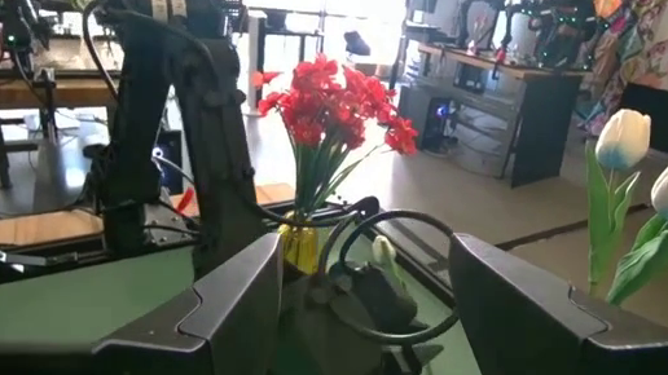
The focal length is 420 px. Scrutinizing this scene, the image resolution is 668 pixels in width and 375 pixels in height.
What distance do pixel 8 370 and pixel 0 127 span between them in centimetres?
309.1

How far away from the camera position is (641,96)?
4503 mm

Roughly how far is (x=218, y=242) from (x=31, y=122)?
304.2cm

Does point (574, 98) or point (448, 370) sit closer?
point (448, 370)

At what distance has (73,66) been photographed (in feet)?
4.962

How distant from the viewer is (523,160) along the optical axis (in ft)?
10.717

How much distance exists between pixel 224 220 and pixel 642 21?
5.649 m

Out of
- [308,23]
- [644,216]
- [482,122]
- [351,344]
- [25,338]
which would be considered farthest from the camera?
[308,23]

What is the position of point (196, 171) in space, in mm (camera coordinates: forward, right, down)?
(336, -110, -13)

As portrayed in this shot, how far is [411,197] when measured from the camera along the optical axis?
9.544 feet

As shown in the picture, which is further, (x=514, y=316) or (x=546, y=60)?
(x=546, y=60)

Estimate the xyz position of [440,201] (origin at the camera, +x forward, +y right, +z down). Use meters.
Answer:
(2.892, 0.736, 0.092)

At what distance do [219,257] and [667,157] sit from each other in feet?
17.580

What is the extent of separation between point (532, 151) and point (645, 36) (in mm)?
2509

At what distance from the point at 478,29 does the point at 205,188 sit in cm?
395.1

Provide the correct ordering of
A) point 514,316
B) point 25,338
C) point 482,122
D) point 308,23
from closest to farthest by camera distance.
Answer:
point 514,316 < point 25,338 < point 482,122 < point 308,23

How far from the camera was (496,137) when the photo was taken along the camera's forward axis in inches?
131.43

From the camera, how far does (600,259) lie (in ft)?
1.049

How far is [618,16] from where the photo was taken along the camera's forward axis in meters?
4.426

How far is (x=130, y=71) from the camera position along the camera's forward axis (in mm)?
401

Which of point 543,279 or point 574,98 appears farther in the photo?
point 574,98

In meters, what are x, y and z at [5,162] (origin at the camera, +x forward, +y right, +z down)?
(2.378, -1.868, -0.144)

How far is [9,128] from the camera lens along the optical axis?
263.3 centimetres
